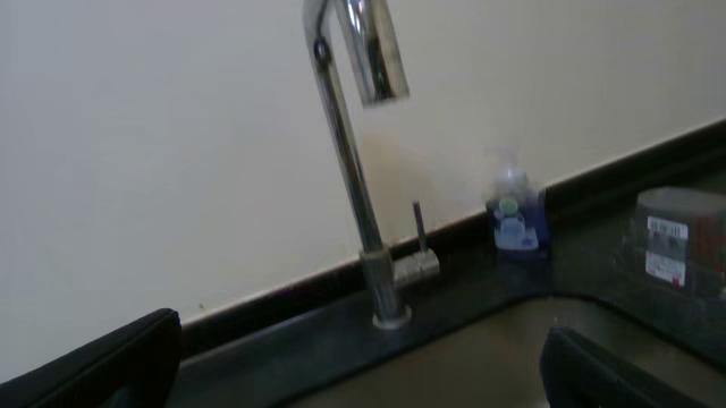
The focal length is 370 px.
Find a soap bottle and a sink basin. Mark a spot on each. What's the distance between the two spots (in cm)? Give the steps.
Soap bottle: at (515, 205), depth ≈ 49.0 cm
Sink basin: at (474, 368), depth ≈ 37.4 cm
Gap across the image ≈ 18.8 cm
Depth gap = 49.0 - 37.4 = 11.6 cm
Total distance = sqrt(gap across the image^2 + depth gap^2) = sqrt(18.8^2 + 11.6^2) = 22.1 cm
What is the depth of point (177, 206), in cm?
45.7
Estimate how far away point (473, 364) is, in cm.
37.9
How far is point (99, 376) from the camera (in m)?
0.068
